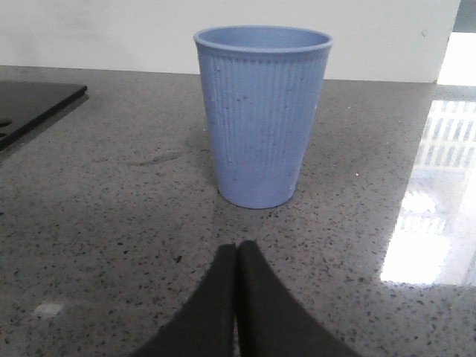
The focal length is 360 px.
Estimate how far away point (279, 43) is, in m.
0.26
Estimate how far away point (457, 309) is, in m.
0.18
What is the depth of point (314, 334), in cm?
6.4
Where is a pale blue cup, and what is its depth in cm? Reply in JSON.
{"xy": [262, 116], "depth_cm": 20.6}
